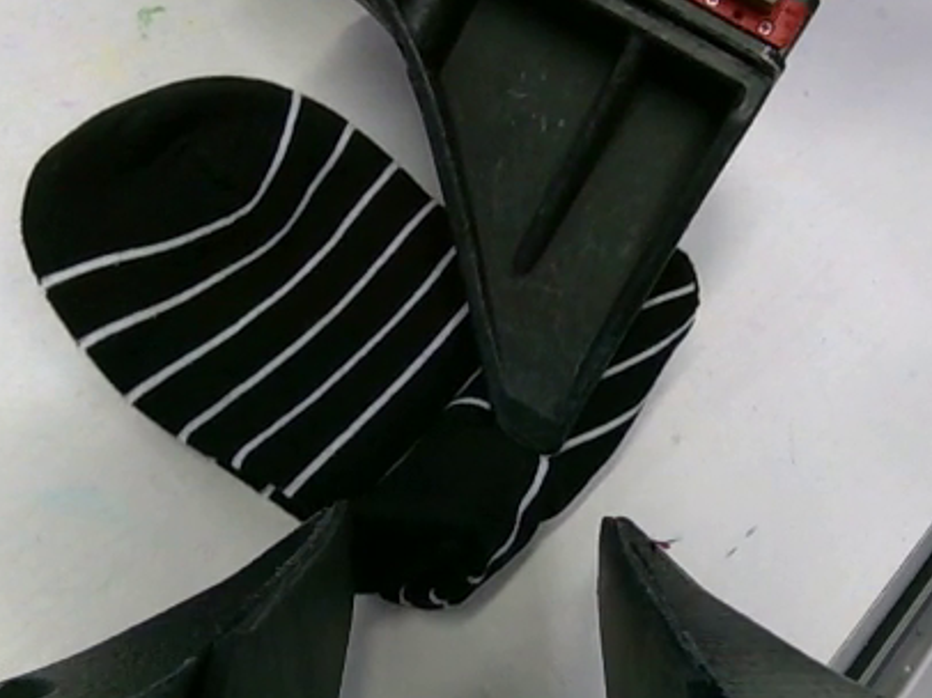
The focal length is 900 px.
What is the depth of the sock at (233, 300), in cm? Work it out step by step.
Physical span ≈ 12.7 cm
Edges: (23, 212), (607, 458)
Apparent span = sqrt((607 - 23)^2 + (458 - 212)^2) = 634 px
Depth = focal length * physical span / apparent span = 900 * 12.7 / 634 = 18.0 cm
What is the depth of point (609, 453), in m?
0.20
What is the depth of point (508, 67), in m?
0.17
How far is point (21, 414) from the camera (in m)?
0.16
